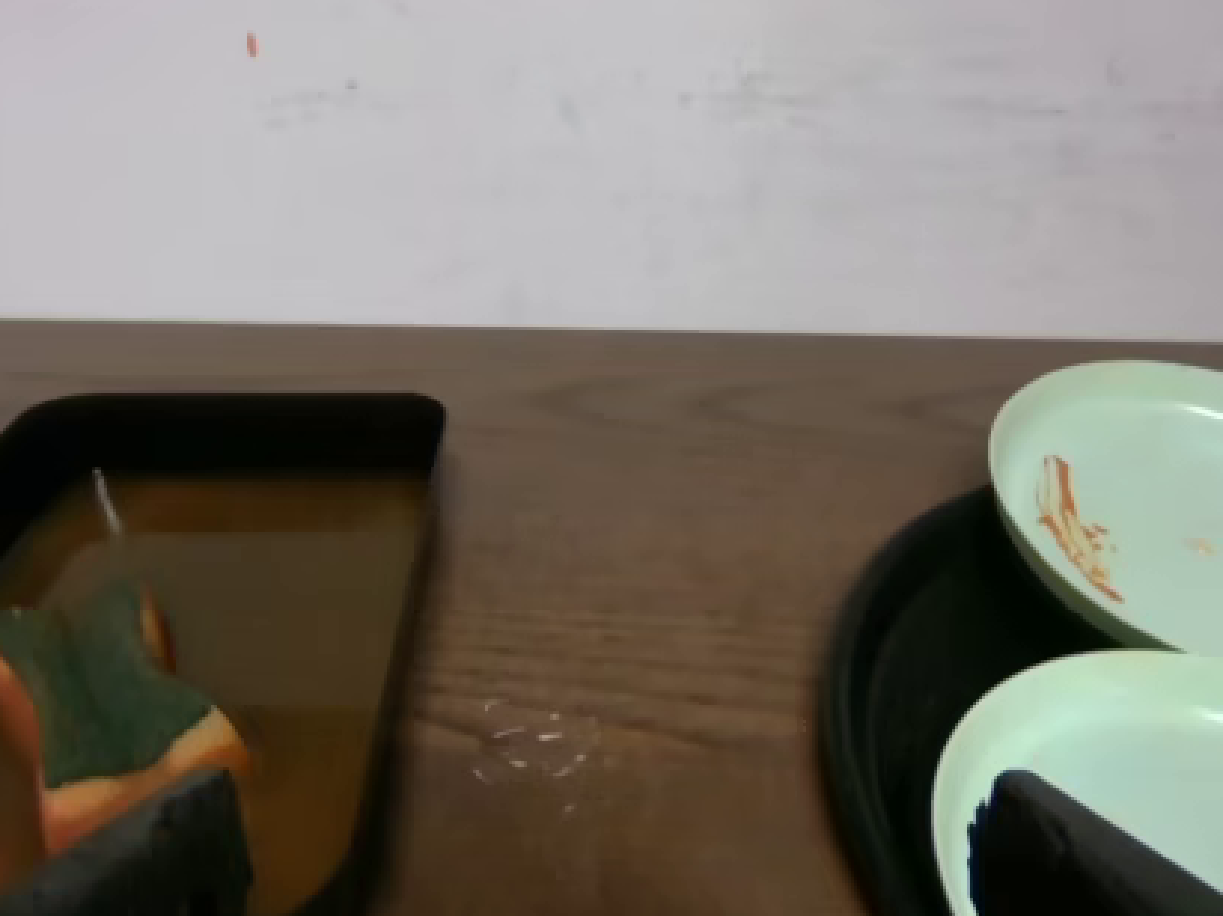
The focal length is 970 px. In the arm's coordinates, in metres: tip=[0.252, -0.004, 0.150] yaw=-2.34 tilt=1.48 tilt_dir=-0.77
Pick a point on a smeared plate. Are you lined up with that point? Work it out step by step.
Smeared plate: pixel (1221, 521)
Spot straight below the gripper: below the picture
Error right in the picture ≈ 0.258 m
Error up in the picture ≈ 0.270 m
Picture right, in the arm's axes = (cos(yaw), sin(yaw)) = (cos(-2.34), sin(-2.34)) = (-0.696, -0.718)
Picture up, in the arm's axes = (-sin(yaw), cos(yaw)) = (0.718, -0.696)
Move = error right * picture right + error up * picture up = 0.258 * (-0.696, -0.718) + 0.270 * (0.718, -0.696) = (0.014, -0.373) m
New position = tip + move = (0.252, -0.004) + (0.014, -0.373) = (0.266, -0.377) m
Length of the move = sqrt(0.014^2 + (-0.373)^2) = 0.373 m
Lined up (within 0.02 m)? 0.373 >= 0.02, so no
